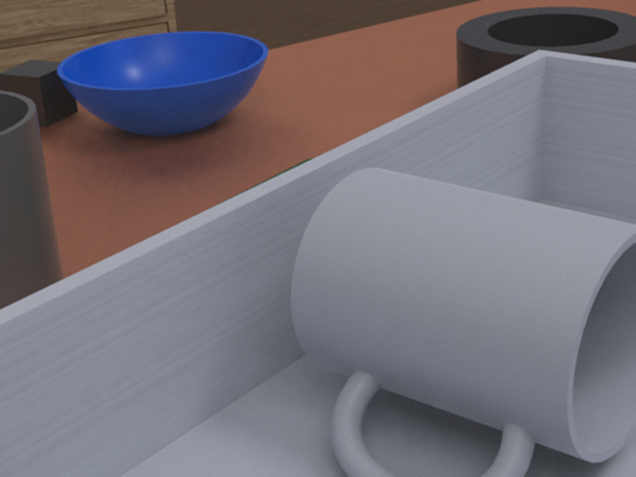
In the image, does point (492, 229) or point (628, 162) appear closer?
point (492, 229)

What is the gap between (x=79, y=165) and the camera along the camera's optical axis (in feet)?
2.255

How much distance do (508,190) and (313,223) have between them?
19.0 centimetres

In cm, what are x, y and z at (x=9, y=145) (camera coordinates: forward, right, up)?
(47.2, -12.1, 3.6)

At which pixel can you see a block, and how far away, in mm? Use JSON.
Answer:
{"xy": [40, 90], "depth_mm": 746}

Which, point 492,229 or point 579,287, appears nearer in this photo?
point 579,287

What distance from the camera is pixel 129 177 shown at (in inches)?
26.16

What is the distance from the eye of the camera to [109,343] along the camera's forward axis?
38.2 centimetres

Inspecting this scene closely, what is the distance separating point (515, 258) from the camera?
0.355 meters

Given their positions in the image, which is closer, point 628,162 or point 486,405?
point 486,405

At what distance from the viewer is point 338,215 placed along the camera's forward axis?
1.293 ft

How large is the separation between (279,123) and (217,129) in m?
0.038

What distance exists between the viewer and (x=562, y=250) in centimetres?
35.1

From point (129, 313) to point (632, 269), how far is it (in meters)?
0.163

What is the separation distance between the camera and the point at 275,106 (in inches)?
30.18

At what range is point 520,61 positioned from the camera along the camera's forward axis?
55.8 centimetres

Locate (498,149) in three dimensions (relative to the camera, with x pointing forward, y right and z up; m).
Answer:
(0.547, 0.082, 0.040)

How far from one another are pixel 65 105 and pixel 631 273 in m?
0.469
